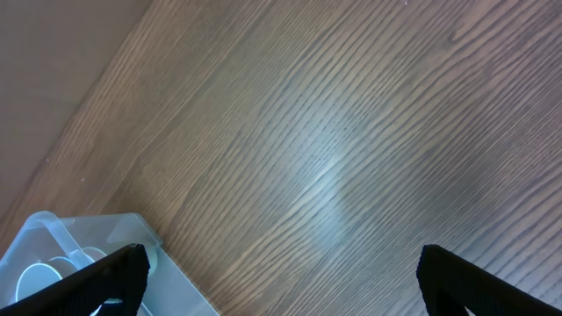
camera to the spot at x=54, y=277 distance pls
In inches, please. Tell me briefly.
The spot at x=54, y=277 sits 11.5 in from the camera.

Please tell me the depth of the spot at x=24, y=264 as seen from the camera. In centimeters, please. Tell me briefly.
Along the camera's viewing axis, the spot at x=24, y=264 is 35.0 cm out.

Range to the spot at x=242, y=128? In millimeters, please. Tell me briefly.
The range from the camera to the spot at x=242, y=128 is 389 mm.

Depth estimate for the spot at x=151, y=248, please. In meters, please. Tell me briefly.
The distance from the camera to the spot at x=151, y=248 is 0.403 m.

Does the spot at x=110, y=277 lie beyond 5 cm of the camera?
Yes.

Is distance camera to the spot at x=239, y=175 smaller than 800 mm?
Yes.

